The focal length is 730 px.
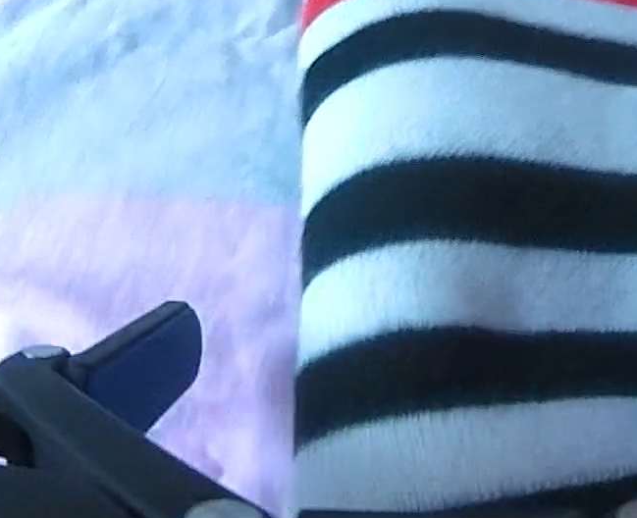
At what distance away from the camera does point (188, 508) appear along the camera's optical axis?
6.9 centimetres

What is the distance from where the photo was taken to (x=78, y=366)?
0.11 m

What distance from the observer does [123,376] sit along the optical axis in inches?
4.60

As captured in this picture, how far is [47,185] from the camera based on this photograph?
0.19 m

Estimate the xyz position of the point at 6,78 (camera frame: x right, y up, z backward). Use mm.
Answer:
(-104, 54, -218)

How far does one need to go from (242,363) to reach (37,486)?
9.9 cm

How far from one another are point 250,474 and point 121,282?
0.06 meters

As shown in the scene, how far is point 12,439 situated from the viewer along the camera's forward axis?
0.306ft

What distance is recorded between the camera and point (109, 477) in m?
0.07

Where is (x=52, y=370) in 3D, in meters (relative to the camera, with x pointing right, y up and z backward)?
(-0.038, -0.016, -0.097)

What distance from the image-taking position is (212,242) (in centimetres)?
18.4

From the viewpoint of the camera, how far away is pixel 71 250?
18.1 centimetres

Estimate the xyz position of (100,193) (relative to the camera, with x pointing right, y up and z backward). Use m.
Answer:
(-0.059, 0.016, -0.191)

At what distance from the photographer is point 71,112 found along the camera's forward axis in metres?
0.20
